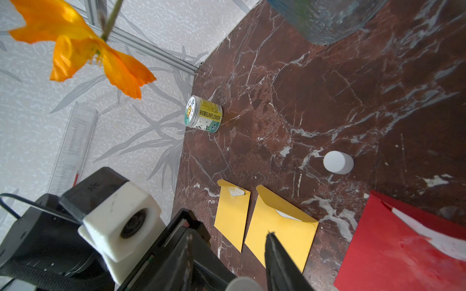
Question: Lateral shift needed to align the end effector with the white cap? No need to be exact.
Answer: Approximately 12 centimeters to the right.

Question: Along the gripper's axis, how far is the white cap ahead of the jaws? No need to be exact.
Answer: 10 centimeters ahead.

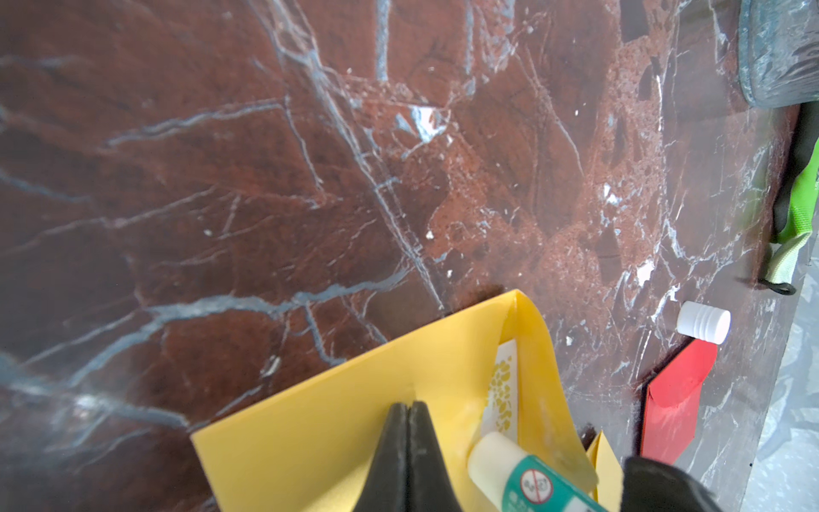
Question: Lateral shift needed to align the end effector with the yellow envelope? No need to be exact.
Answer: Approximately 2 centimeters to the left.

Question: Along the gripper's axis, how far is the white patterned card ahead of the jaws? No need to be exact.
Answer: 2 centimeters ahead.

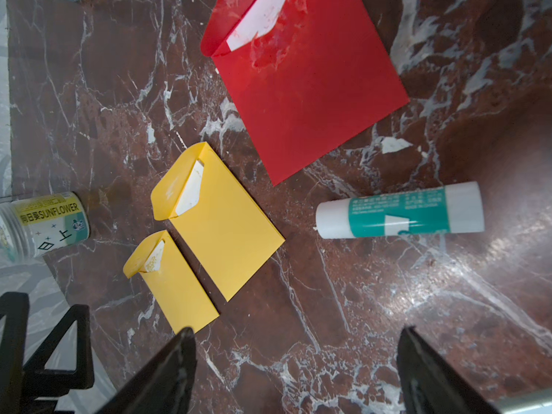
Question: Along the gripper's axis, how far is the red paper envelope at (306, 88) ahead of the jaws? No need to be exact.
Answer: 12 centimeters ahead.

